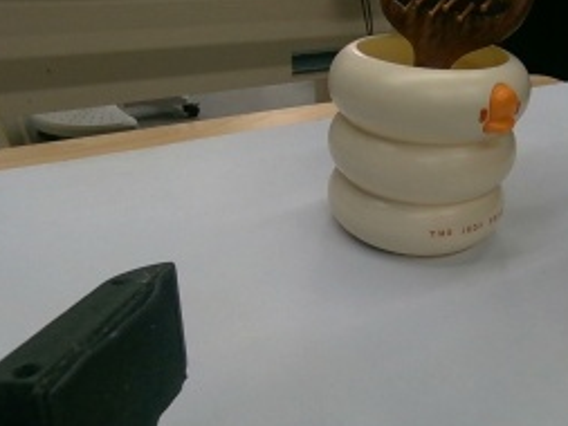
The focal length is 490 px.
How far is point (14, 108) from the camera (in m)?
1.180
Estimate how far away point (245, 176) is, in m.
0.341
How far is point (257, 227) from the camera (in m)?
0.286
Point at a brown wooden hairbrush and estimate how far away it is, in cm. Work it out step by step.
Location: (454, 16)
Opposite edges: (394, 25), (519, 25)
Apparent size = 519 - 394 = 125 px
Actual size ~ 6.3 cm
Depth = focal length * actual size / apparent size = 490 * 6.3 / 125 = 24.7 cm
